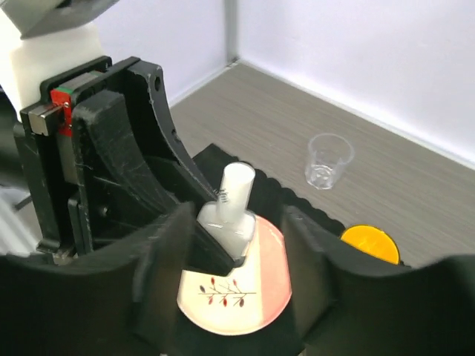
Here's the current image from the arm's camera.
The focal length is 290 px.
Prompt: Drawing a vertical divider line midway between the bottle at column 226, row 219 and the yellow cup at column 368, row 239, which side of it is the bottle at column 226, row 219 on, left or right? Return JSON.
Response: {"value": "left"}

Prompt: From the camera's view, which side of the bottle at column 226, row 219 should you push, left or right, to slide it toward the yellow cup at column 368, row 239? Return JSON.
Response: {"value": "left"}

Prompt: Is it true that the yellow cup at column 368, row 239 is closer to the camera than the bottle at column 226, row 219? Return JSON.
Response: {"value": "no"}

